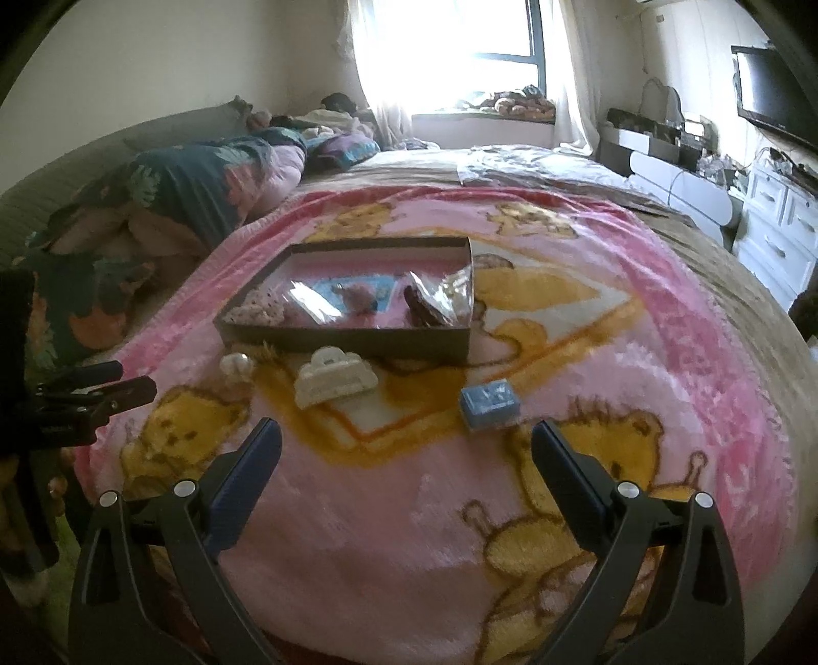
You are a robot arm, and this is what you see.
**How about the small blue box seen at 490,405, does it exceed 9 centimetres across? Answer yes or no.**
No

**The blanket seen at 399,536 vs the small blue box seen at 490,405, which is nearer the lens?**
The blanket

